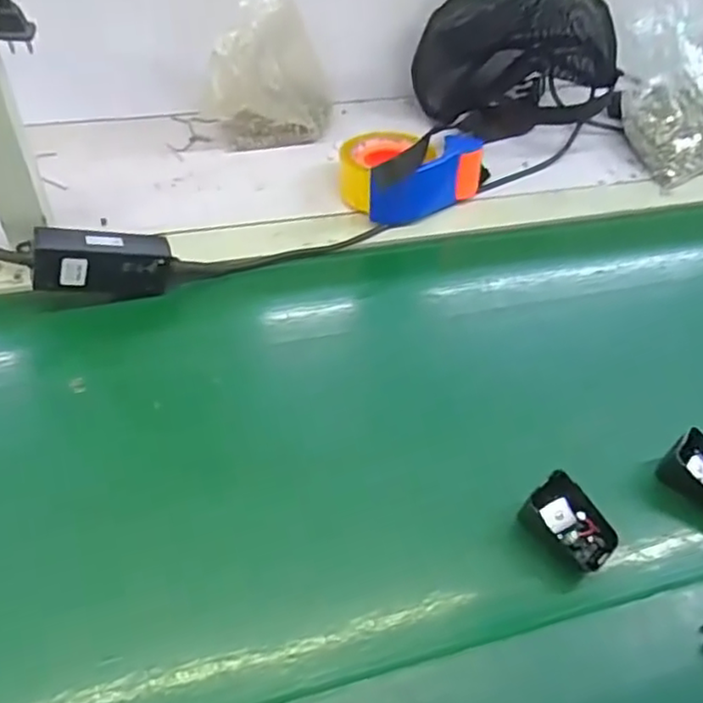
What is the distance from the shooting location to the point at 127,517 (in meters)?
0.674

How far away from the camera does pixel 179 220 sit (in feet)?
2.310

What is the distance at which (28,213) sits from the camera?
0.563 meters

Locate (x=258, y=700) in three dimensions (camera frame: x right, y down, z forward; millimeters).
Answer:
(-58, 217, 409)

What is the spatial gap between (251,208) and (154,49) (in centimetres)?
20.7

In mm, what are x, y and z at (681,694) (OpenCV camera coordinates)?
(221, 229, 440)

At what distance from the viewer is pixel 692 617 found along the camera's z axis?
464mm

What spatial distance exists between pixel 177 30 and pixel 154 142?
0.412 feet

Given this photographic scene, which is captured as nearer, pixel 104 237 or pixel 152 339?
pixel 104 237

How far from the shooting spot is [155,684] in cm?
41.6

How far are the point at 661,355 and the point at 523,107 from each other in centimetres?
60.5

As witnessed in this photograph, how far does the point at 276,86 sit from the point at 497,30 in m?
0.296

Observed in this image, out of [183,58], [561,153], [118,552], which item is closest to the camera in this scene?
[118,552]

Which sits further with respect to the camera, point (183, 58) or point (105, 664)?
point (183, 58)

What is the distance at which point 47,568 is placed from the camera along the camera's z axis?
63.1 centimetres

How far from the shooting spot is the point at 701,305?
1.190m

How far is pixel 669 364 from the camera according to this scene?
1243mm

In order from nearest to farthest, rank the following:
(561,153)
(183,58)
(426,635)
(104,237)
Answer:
(426,635)
(104,237)
(183,58)
(561,153)

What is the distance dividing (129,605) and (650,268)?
651mm

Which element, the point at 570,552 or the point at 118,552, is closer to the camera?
the point at 570,552

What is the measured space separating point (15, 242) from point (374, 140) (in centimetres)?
39.5

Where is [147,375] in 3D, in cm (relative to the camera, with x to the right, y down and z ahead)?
(-21.7, 2.5, 69.1)

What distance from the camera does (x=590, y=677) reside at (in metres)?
0.442
